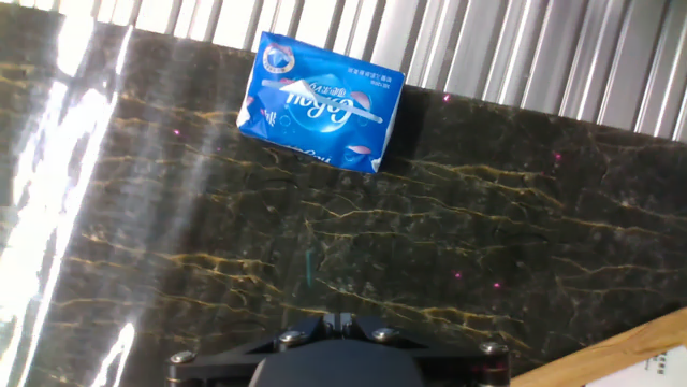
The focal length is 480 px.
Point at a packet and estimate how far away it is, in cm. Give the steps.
Position in the image: (320, 101)
Edge pixels: (248, 82), (392, 127)
Apparent span = √((392 - 248)² + (127 - 82)²) = 151 px
Real span ≈ 13.8 cm
Depth = focal length · real span / apparent span = 480 · 13.8 / 151 = 43.9 cm
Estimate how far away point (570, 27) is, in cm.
49.1
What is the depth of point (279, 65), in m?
0.440
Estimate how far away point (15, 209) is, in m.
0.490
